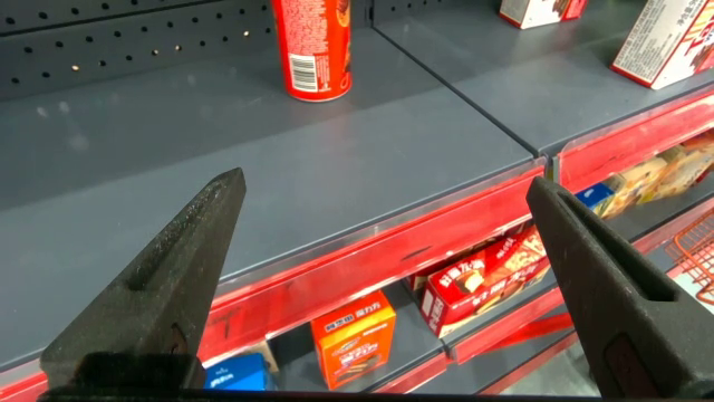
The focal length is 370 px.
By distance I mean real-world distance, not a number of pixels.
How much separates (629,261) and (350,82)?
31.1cm

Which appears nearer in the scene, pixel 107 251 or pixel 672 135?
pixel 107 251

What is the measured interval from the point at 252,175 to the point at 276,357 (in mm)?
419

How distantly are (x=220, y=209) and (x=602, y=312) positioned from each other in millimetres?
103

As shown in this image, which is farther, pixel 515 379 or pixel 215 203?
pixel 515 379

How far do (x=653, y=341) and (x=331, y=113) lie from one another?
0.299 metres

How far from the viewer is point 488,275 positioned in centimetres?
57.8

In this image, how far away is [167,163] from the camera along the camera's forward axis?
0.959 feet

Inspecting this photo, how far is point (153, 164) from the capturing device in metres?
0.291

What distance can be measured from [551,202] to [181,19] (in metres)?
0.396

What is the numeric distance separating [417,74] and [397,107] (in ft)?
0.219

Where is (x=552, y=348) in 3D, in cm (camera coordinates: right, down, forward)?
(54.4, 39.6, 101.2)

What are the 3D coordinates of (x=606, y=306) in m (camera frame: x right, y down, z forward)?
(0.058, 0.024, 0.085)

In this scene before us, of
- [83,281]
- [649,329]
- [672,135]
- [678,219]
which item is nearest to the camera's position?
[649,329]

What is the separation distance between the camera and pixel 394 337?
24.70 inches

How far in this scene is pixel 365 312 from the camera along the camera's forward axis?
46.9 centimetres

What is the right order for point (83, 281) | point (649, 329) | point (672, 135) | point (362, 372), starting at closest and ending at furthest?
point (649, 329), point (83, 281), point (672, 135), point (362, 372)

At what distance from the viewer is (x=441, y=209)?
0.876 ft

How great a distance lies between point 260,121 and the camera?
0.330 metres

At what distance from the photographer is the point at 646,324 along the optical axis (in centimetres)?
7.3

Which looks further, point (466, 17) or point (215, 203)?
point (466, 17)

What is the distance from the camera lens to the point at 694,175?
0.817 metres

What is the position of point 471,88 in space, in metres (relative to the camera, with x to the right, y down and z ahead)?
(0.116, -0.115, 0.367)
